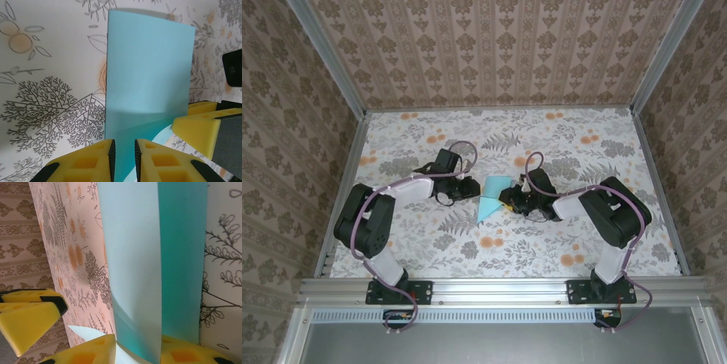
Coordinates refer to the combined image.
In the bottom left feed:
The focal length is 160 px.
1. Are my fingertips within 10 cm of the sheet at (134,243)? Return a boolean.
True
